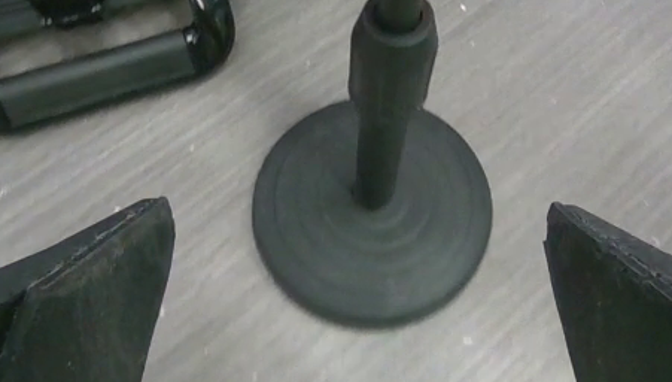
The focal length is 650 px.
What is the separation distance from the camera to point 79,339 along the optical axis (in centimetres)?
10.7

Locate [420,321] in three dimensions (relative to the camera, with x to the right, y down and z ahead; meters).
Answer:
(0.038, 0.056, 0.285)

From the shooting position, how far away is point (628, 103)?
0.327 meters

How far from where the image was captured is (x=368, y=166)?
243mm

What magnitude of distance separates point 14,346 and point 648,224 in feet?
0.947

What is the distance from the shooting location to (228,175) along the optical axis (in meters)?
0.309

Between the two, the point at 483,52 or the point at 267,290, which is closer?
the point at 267,290

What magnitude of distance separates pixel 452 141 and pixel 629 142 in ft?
0.315

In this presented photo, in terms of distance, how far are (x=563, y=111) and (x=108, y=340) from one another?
0.884 feet

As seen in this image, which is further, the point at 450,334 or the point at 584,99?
the point at 584,99

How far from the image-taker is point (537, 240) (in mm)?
299

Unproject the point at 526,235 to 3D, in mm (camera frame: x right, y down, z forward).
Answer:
(90, 20, 300)

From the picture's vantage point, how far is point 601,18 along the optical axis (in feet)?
1.141

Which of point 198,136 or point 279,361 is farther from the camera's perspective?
point 198,136

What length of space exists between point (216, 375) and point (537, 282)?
14.6 cm

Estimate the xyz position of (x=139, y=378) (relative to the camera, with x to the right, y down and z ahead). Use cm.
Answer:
(-3.9, 3.7, 13.5)

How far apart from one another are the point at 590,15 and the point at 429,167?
14.4 centimetres

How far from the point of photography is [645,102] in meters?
0.328

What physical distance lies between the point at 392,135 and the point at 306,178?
8.5cm

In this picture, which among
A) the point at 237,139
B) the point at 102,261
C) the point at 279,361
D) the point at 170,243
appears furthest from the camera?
the point at 237,139

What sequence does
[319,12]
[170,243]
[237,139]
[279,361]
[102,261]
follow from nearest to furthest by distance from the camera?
[102,261] → [170,243] → [279,361] → [237,139] → [319,12]

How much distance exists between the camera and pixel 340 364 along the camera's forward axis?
0.278m

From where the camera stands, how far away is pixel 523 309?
0.943ft
